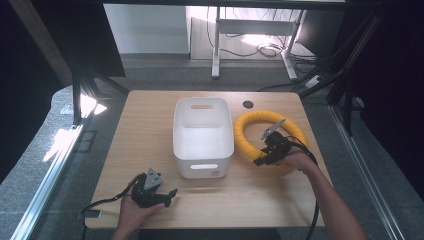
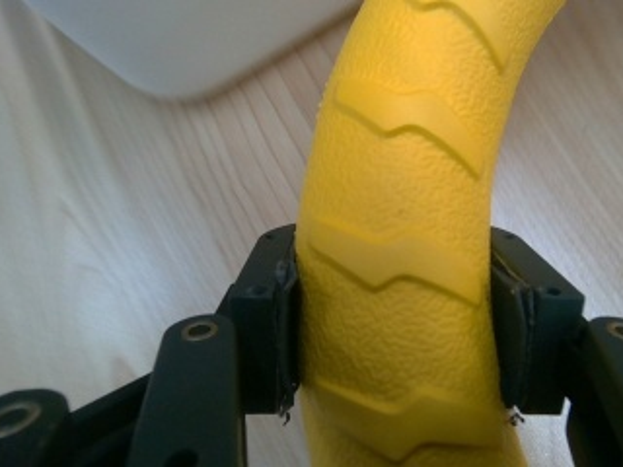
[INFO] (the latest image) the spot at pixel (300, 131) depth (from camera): 6.8 inches
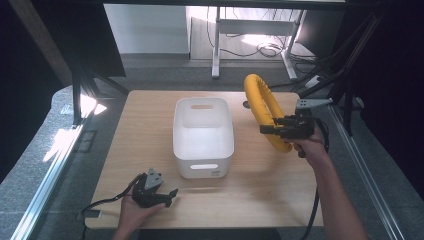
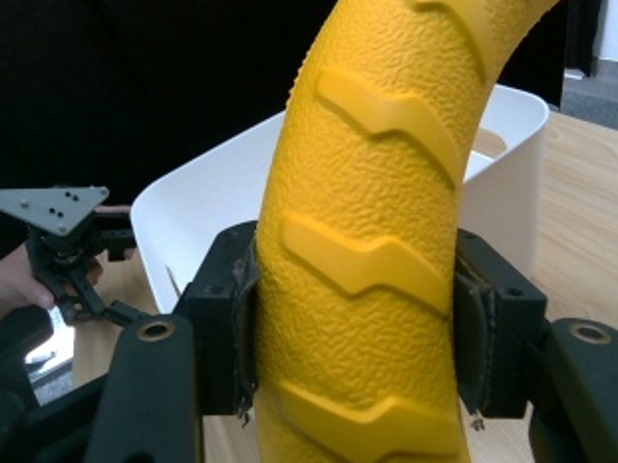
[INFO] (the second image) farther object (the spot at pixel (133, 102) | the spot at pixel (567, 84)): the spot at pixel (133, 102)
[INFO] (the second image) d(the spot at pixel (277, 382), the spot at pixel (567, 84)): 5.9 inches
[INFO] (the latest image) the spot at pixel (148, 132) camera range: 50.6 inches
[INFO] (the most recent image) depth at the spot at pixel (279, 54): 53.0 inches
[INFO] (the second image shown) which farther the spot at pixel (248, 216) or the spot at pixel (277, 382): the spot at pixel (248, 216)
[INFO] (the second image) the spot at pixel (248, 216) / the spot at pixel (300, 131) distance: 1.6 inches
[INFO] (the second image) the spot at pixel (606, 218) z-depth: 5.4 inches
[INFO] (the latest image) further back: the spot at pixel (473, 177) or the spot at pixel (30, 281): the spot at pixel (30, 281)
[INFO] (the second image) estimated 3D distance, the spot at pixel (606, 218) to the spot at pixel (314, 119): 4.5 inches
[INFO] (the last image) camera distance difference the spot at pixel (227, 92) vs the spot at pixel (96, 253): 35.8 inches
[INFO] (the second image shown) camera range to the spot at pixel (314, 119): 6.8 inches
